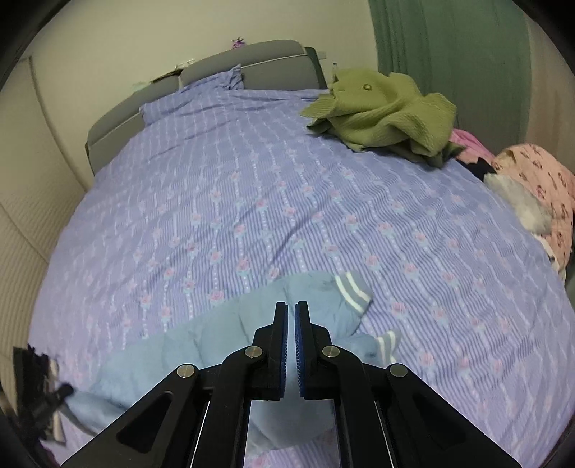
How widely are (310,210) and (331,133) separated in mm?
379

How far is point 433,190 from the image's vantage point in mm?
394

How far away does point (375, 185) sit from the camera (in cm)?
42.9

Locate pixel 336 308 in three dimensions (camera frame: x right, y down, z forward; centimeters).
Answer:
(5.8, 7.7, 27.1)

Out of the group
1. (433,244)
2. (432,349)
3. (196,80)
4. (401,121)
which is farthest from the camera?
(196,80)

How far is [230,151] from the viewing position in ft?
2.131

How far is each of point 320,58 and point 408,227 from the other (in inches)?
70.05

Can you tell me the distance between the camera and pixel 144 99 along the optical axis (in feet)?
3.365

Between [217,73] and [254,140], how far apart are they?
91.0 cm

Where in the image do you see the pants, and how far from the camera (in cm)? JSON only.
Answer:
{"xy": [223, 331], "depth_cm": 26.7}

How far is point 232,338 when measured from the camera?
0.260m

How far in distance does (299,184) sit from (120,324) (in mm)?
473

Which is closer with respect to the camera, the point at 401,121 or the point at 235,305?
the point at 235,305

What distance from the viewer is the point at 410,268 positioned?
0.303 meters

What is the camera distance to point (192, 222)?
445mm

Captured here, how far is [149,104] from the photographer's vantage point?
1.010 m

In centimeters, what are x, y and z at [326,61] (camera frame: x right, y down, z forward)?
(29.6, -153.0, 132.5)

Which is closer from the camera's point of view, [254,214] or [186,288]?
[186,288]
